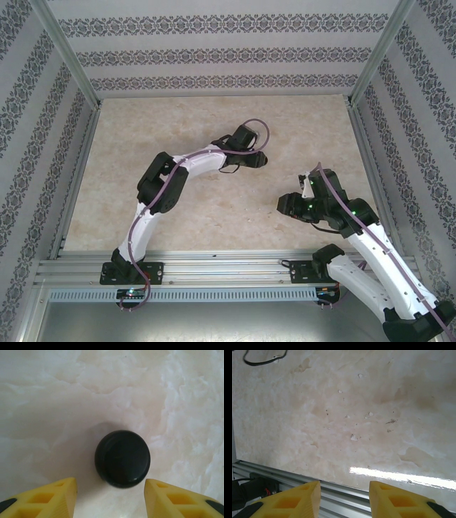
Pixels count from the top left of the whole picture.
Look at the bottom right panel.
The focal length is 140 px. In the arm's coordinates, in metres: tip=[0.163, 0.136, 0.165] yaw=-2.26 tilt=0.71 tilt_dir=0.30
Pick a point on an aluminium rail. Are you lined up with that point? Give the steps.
Aluminium rail: pixel (337, 497)
Going straight down, the gripper lands at: (401, 450)
Offset right in the image ≈ -0.132 m
Offset up in the image ≈ -0.119 m
Image right, in the arm's axes = (cos(yaw), sin(yaw)) = (cos(-2.26), sin(-2.26)) = (-0.636, -0.772)
Image up, in the arm's axes = (-sin(yaw), cos(yaw)) = (0.772, -0.636)
Move = offset right * image right + offset up * image up = -0.132 * (-0.636, -0.772) + (-0.119) * (0.772, -0.636) = (-0.008, 0.178) m
Target = tip + move = (0.163, 0.136) + (-0.008, 0.178) = (0.155, 0.314) m
Distance to move = sqrt((-0.008)^2 + 0.178^2) = 0.178 m
Lined up (within 0.02 m)? 0.178 >= 0.02, so no
